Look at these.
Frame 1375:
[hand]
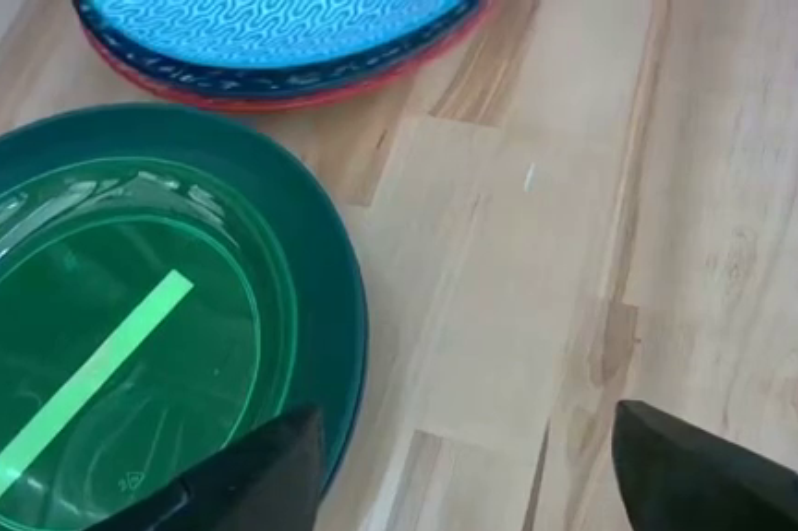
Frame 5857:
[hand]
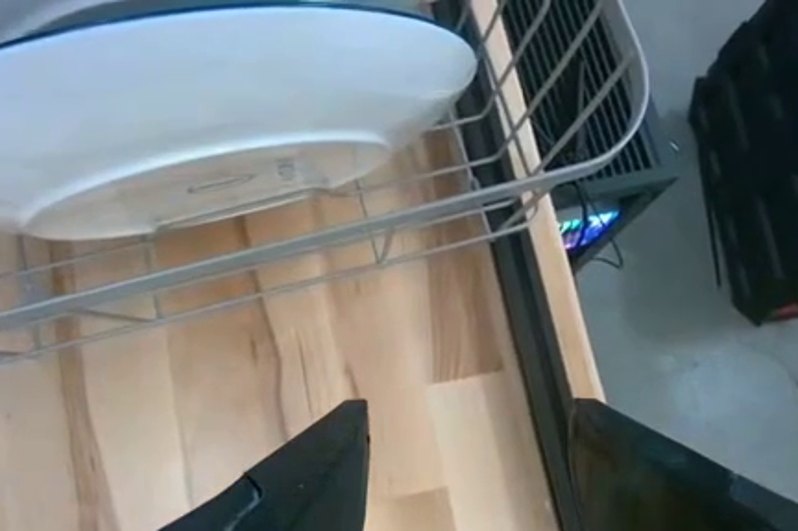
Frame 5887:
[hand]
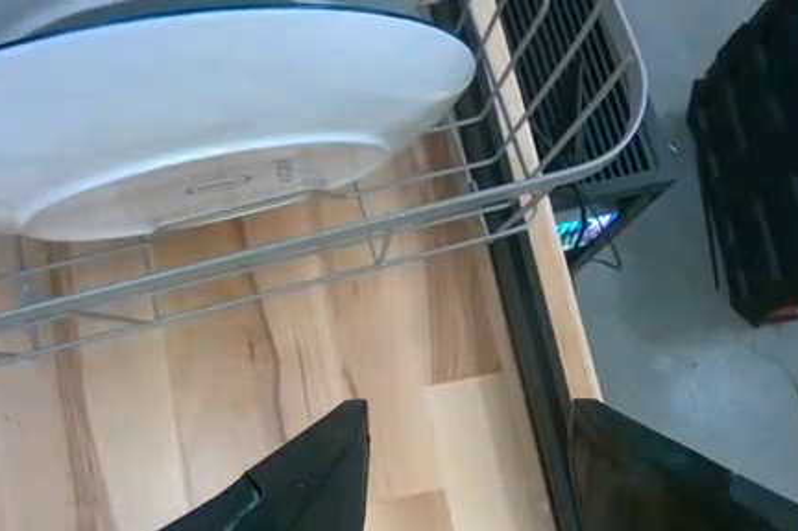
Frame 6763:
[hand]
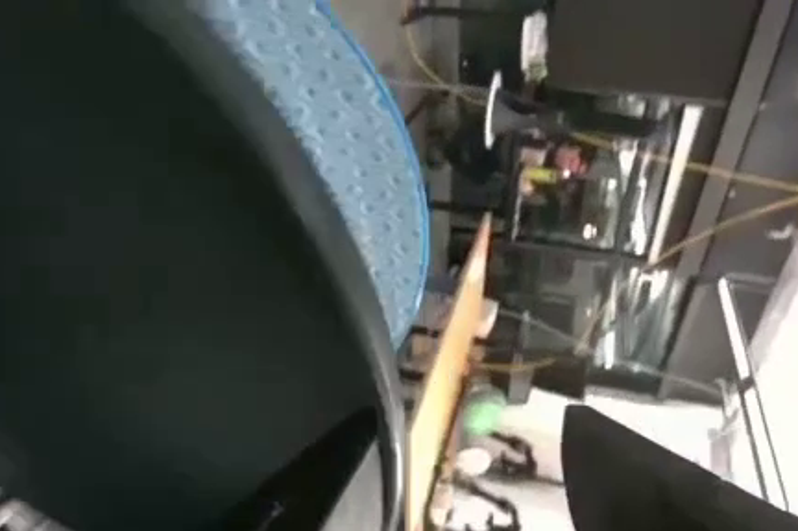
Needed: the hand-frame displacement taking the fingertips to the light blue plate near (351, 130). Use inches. 1.3 inches left, 1.9 inches up, 3.3 inches forward
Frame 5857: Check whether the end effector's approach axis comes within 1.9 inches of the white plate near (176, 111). no
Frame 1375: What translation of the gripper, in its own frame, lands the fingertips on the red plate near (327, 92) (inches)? 2.1 inches left, 2.3 inches up, 6.5 inches forward
